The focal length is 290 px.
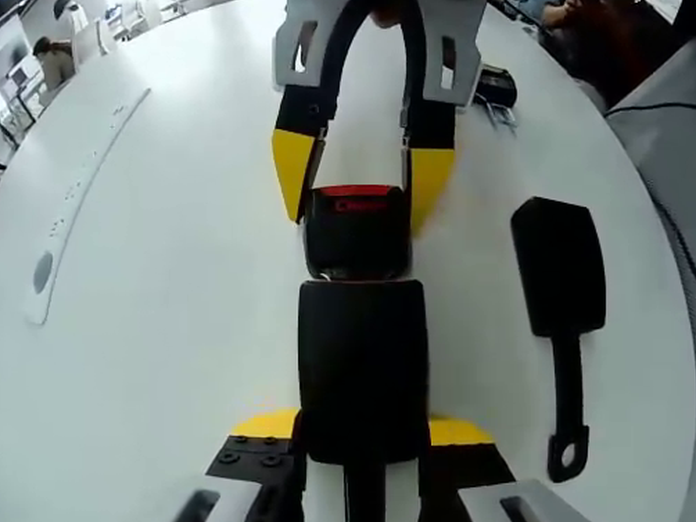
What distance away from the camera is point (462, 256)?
14.9 cm

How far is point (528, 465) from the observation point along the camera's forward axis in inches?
3.99

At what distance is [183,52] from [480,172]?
405 mm

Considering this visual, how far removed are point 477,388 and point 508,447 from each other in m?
0.038

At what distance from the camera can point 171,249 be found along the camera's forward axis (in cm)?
15.1

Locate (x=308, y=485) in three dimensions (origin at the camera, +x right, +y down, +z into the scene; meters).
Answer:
(-0.019, 0.100, 0.104)

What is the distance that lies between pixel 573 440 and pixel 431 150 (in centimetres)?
16.7

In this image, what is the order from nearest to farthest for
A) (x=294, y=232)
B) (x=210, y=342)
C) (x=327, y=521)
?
(x=327, y=521), (x=210, y=342), (x=294, y=232)

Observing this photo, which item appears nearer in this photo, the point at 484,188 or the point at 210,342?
the point at 210,342

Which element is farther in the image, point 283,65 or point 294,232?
point 294,232

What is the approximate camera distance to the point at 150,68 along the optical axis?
0.273 meters

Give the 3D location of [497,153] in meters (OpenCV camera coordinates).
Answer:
(0.106, -0.079, 0.182)

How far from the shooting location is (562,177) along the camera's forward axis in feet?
0.581

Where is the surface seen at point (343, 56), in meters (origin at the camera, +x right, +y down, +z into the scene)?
(-0.003, -0.095, 0.113)

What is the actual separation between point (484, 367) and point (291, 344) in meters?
0.093

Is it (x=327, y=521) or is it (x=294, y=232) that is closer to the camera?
(x=327, y=521)

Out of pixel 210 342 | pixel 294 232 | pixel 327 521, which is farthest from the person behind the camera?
pixel 294 232

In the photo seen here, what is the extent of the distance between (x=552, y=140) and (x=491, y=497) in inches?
10.30

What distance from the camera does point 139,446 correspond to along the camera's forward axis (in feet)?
0.338

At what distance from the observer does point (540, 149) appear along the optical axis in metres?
0.188

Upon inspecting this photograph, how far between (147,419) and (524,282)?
0.213 meters

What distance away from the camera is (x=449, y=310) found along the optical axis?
13.7 cm

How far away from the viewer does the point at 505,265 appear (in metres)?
0.147
